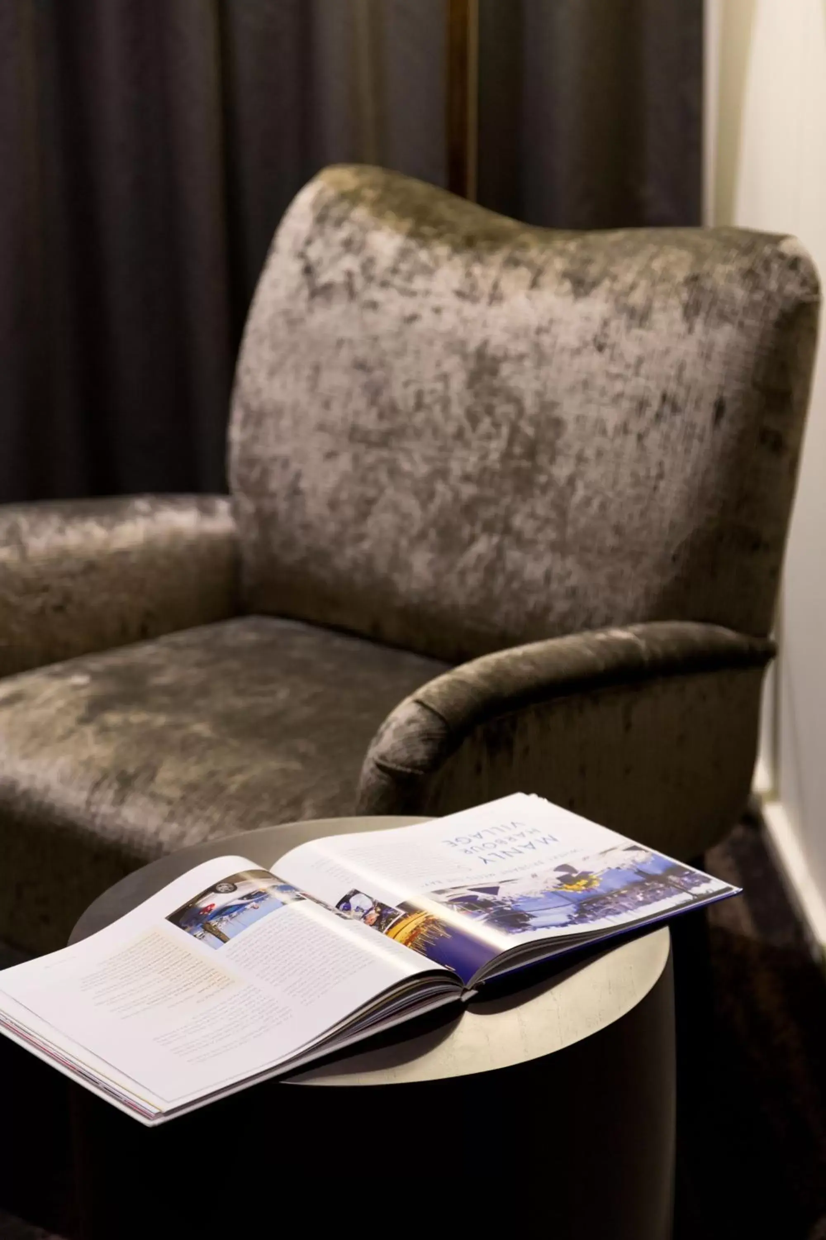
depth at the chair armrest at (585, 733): 1.72m
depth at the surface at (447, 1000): 1.30m
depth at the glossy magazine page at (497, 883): 1.42m
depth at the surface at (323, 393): 2.19m
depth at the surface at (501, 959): 1.33m
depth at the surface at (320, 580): 2.20m
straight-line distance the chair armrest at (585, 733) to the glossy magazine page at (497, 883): 0.33m
